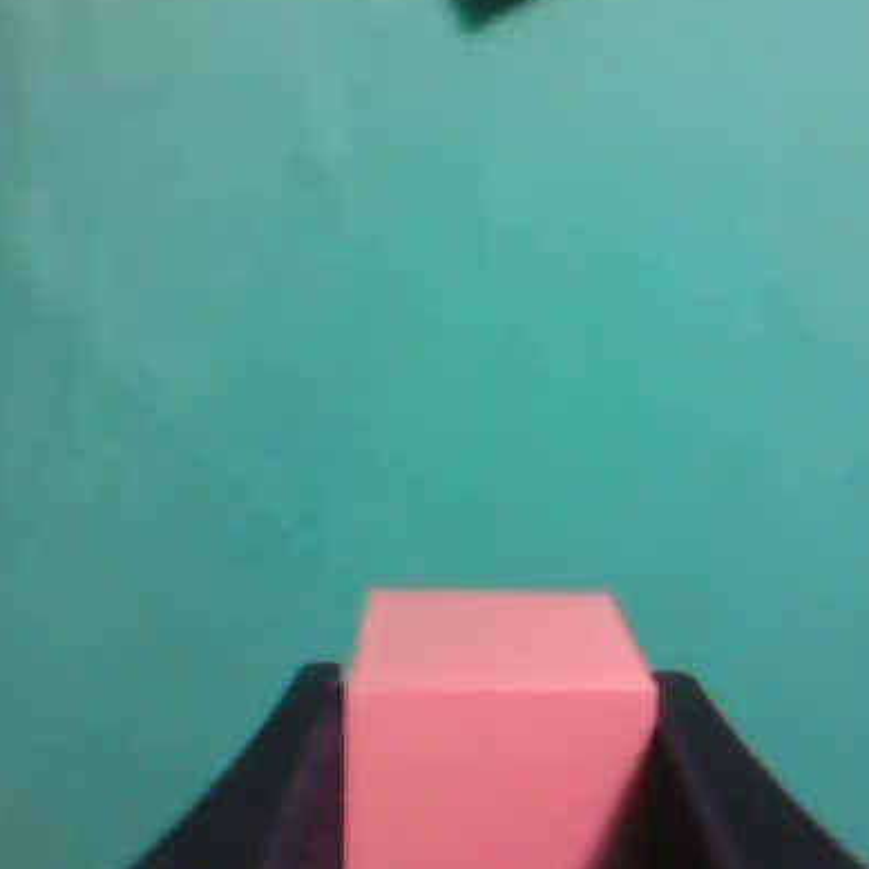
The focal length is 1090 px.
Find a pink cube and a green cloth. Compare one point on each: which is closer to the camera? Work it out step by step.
Pink cube: at (499, 707), depth: about 10.3 cm
Green cloth: at (235, 289), depth: about 29.8 cm
Depths: 10.3 < 29.8
Closer: pink cube
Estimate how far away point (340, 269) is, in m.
0.292
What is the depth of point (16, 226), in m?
0.311
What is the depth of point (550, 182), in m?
0.280
